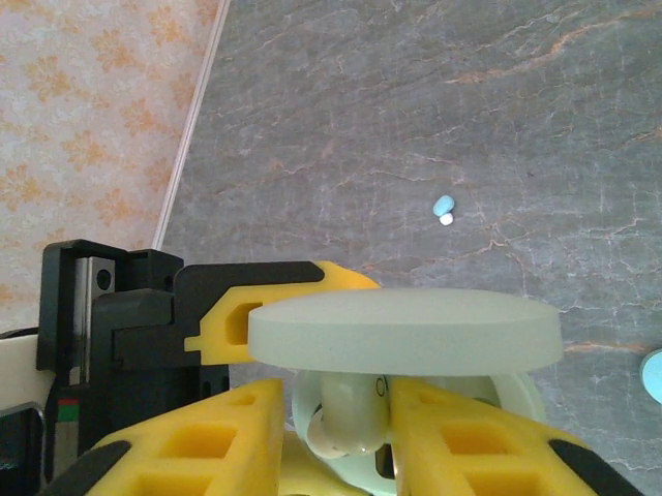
Point column 587, row 101 appears at a camera distance of 33 centimetres.
The whitish earbud @ column 350, row 426 appears at a camera distance of 8 centimetres.
From where the picture was taken, the charging case @ column 519, row 398 is about 9 centimetres away.
The image puts point column 640, row 85 at a depth of 32 centimetres.
Measured point to point, the whitish earbud @ column 350, row 426 and point column 587, row 101 are 36 centimetres apart.
The vector from the charging case @ column 519, row 398 to point column 549, row 246 has a length of 28 centimetres.
